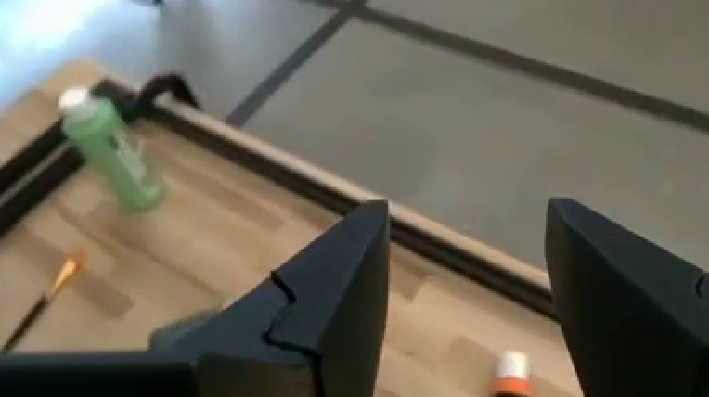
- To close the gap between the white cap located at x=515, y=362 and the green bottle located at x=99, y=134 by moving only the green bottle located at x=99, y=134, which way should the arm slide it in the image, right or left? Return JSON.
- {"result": "right"}
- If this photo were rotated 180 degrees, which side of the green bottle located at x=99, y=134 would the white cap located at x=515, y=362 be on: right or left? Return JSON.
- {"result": "left"}
